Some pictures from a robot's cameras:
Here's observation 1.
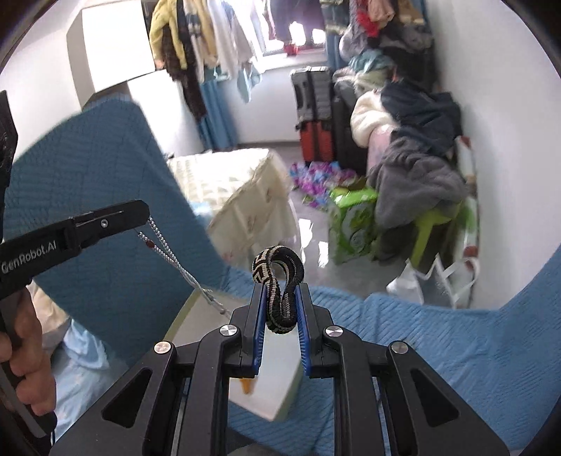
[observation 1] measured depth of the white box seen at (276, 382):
13.1 inches
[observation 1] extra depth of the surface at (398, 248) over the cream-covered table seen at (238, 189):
9.7 inches
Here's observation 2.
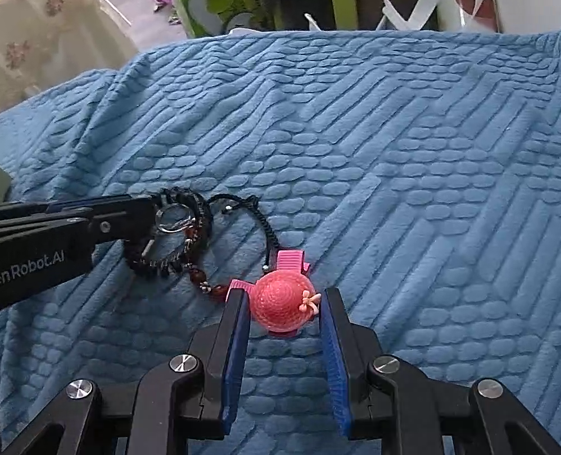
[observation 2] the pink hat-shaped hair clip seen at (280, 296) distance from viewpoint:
4.7 inches
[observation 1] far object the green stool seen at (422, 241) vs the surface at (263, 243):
the surface at (263, 243)
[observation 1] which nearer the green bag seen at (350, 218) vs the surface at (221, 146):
the green bag seen at (350, 218)
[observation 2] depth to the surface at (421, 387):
2.7 inches
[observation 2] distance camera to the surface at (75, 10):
21.7 inches
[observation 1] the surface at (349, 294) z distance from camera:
17.5 inches
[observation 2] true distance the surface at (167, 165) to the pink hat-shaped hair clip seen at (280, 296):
4.6 inches
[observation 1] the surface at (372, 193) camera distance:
32.1 inches
